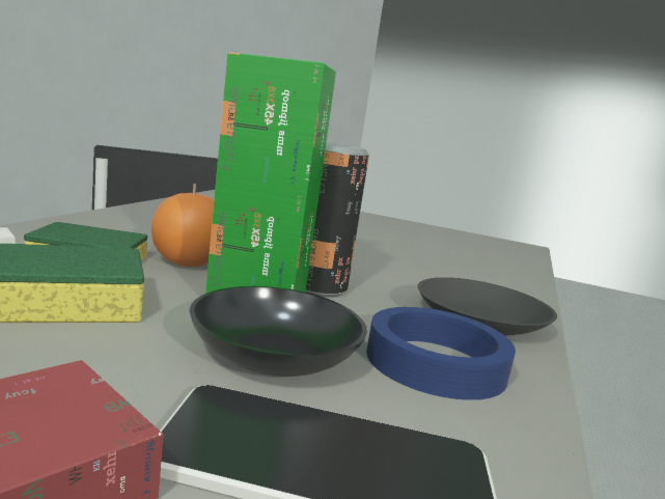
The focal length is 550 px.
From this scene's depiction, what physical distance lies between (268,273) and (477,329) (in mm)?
161

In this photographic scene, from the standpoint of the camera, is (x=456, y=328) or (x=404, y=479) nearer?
(x=404, y=479)

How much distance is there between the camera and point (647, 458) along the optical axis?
1987 millimetres

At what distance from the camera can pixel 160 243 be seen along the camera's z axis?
502mm

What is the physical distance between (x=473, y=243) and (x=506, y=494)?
1.986 ft

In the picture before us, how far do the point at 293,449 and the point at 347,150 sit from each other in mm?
277

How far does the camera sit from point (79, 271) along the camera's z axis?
14.51 inches

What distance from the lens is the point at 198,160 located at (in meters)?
1.370

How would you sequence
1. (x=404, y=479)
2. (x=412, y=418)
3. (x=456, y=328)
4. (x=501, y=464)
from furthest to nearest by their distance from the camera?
(x=456, y=328) > (x=412, y=418) > (x=501, y=464) > (x=404, y=479)

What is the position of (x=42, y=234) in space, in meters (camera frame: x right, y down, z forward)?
(-0.259, -0.013, 0.475)

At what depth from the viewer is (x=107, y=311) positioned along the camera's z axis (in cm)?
37.4

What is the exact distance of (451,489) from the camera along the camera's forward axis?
25.1cm

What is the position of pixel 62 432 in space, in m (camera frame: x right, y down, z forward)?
(-0.103, 0.070, 0.204)

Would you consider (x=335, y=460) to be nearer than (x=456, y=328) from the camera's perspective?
Yes

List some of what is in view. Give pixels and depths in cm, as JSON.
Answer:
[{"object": "phone", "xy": [320, 459], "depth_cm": 25.5}, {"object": "box", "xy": [269, 171], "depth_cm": 41.2}, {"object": "bowl", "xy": [277, 329], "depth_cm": 40.0}]

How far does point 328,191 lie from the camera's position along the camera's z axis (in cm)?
47.6

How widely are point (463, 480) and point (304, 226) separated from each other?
225 millimetres

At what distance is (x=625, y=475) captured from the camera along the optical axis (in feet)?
6.087
